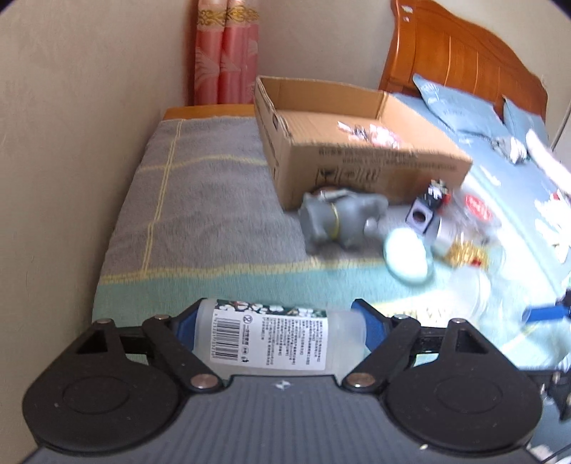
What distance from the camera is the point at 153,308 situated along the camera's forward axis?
0.179 meters

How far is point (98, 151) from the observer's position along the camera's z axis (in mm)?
203

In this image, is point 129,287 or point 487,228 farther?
point 487,228

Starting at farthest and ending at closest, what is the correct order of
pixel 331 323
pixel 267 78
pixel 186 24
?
pixel 186 24 → pixel 267 78 → pixel 331 323

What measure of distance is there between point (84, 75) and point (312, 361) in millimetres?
271

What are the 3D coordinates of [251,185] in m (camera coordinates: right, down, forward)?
(-0.033, -0.058, 0.280)

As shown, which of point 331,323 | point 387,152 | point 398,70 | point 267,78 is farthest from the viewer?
point 398,70

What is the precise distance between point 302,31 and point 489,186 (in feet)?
3.625

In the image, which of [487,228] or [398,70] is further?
[398,70]

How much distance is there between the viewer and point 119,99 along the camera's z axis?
0.763 feet

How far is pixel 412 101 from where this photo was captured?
108.4 cm

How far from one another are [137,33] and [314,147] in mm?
294

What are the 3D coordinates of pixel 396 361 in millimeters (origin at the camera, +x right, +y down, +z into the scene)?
(33, 36, 67)

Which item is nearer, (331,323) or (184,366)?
(184,366)

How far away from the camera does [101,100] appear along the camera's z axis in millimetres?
191

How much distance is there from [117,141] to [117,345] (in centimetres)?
26.6

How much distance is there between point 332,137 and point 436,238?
21.4 centimetres

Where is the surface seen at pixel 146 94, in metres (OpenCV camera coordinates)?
(-0.206, -0.220, 0.321)

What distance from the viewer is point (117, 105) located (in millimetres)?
230

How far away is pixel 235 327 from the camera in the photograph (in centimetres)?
11.1

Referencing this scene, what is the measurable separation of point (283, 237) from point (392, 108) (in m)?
0.356

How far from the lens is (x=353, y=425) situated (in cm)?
4.4

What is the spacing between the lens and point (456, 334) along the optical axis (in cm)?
7.8
